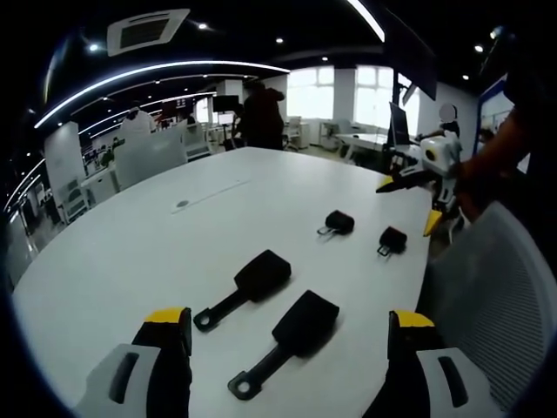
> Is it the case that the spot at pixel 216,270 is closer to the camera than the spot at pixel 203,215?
yes
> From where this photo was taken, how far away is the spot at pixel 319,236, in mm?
358 mm
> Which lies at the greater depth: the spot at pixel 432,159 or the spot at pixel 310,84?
the spot at pixel 310,84
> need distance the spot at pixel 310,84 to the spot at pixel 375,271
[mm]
5605 mm
